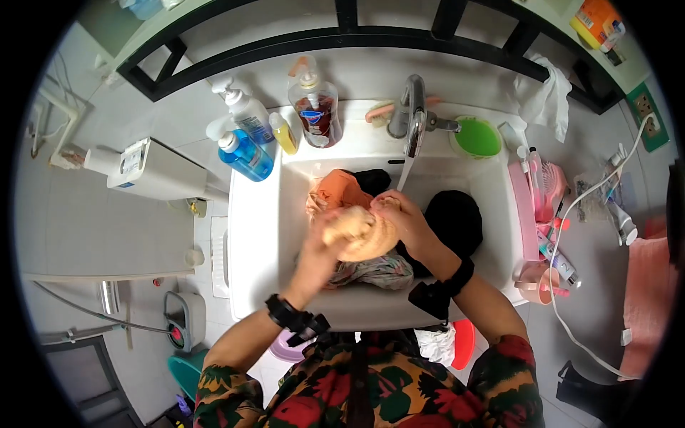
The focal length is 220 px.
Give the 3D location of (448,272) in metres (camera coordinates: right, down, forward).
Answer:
(0.138, 0.083, 0.277)

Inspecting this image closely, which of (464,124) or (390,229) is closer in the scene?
(390,229)

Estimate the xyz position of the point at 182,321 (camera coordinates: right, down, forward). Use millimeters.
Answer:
(-1058, 682, 945)

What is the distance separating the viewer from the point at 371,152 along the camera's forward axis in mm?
479

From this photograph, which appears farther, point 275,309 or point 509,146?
point 509,146

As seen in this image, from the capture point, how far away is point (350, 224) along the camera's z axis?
31.7 centimetres

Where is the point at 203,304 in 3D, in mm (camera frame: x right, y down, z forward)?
(-1044, 651, 1197)

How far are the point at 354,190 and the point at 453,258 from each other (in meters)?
0.287

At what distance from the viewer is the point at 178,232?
121.6 centimetres

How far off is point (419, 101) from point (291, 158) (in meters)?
0.306

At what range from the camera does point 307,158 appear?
466 millimetres

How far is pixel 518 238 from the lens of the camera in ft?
1.363

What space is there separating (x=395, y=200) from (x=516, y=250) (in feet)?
1.210

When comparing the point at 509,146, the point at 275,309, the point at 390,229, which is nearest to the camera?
the point at 275,309

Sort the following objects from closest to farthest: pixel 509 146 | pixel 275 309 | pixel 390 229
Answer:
pixel 275 309 → pixel 390 229 → pixel 509 146

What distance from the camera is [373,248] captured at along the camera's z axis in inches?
12.40

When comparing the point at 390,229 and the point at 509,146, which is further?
the point at 509,146

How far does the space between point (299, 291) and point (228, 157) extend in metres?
0.267

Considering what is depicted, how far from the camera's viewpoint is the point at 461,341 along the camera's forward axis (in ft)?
2.545

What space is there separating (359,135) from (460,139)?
0.791 ft

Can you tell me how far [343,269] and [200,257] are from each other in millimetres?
1283

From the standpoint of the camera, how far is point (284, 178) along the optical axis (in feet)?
1.542

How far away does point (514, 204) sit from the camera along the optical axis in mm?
428
